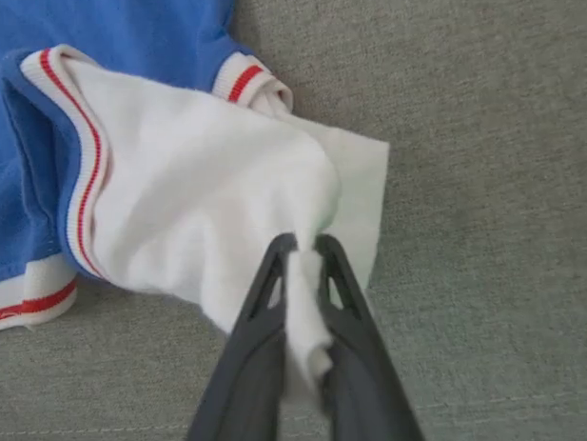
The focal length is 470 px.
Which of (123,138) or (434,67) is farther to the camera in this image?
(434,67)

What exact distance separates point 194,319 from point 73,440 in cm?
7.3

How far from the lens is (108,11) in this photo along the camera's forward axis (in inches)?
7.14

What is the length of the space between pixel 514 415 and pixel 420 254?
53 mm

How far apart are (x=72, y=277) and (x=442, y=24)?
161 mm

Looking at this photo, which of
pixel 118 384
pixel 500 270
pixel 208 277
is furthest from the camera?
pixel 118 384

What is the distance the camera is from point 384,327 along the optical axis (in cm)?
14.8

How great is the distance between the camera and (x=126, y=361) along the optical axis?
0.585ft

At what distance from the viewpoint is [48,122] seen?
0.467ft

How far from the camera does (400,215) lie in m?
0.147

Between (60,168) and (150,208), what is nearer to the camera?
(150,208)

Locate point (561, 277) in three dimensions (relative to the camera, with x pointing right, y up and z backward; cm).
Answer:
(7.6, -1.6, -13.2)

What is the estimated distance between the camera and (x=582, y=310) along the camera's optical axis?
5.12 inches

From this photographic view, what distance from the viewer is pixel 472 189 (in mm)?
140

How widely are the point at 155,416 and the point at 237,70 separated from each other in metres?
0.126

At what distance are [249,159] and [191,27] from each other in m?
0.085

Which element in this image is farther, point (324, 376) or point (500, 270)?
point (500, 270)

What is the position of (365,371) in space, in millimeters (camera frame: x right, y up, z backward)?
(10, -22, -68)

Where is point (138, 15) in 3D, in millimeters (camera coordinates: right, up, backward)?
(-59, 78, -174)

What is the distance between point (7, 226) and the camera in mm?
182

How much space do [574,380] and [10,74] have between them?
17.8cm

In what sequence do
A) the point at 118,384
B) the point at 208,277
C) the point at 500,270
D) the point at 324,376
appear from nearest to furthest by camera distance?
1. the point at 324,376
2. the point at 208,277
3. the point at 500,270
4. the point at 118,384

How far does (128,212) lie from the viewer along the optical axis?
0.119 meters
